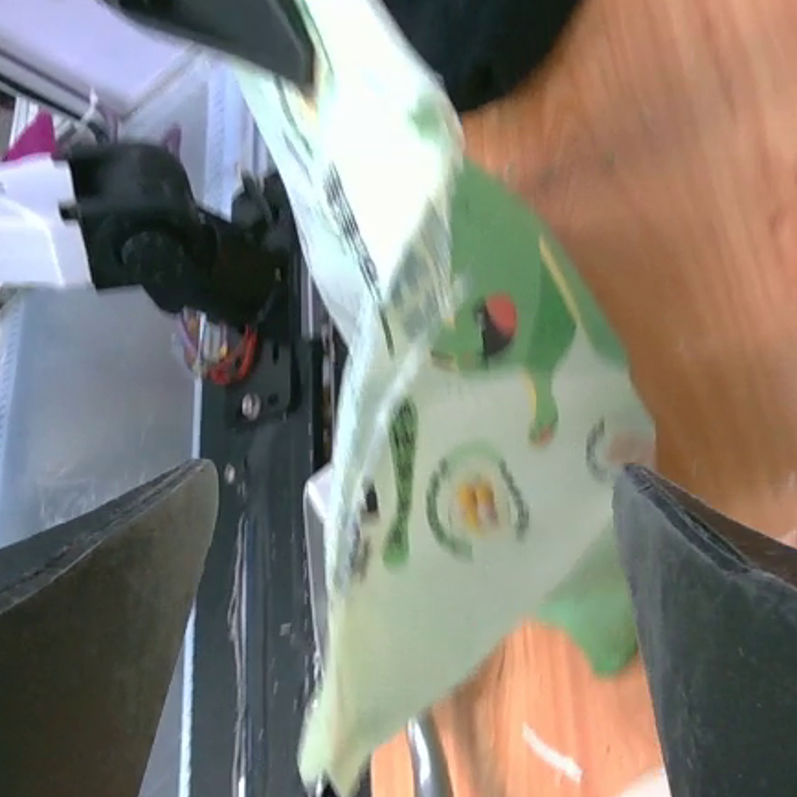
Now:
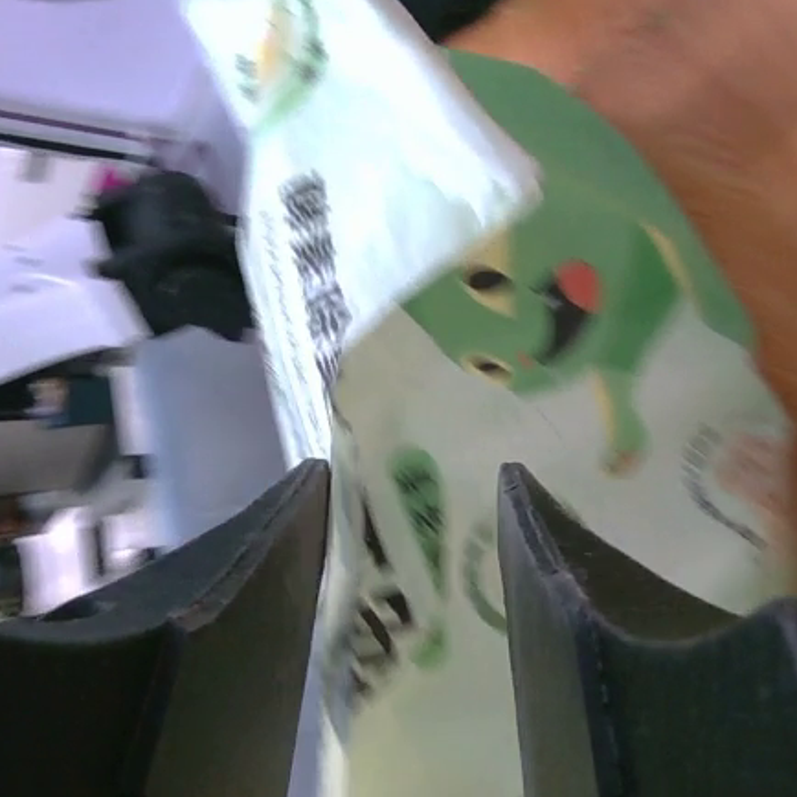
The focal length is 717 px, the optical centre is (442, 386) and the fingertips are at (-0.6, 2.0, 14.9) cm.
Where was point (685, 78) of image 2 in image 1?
[620, 207]
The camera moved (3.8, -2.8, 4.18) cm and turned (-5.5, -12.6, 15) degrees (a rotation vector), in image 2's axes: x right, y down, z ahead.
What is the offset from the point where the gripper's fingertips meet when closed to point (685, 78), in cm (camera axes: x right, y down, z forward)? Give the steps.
In image 1: (620, 207)
Lens distortion: small
With the camera's turn undone = (620, 207) rotated by (5.5, 12.6, -15) degrees = (737, 48)
Disparity in x = 737 - 685 = 52 px
Pixels from centre = 737 - 442 = 295 px
Depth = (focal length · move right - pixels from centre · move ahead) / disparity = (717 · 3.8 - 295 · 4.18) / 52 = (2724.6 - 1233.1) / 52 = 1491.5 / 52 = 28.7 cm
Right of the camera ≈ 9.8 cm
Down from the camera ≈ -12.5 cm
From the fingertips = (right, down, depth) - fingertips = (9.8, -12.5, 28.7) - (-0.6, 2.0, 14.9) = (10.4, -14.5, 13.8) cm
Would closing now pinch that exact spot? no
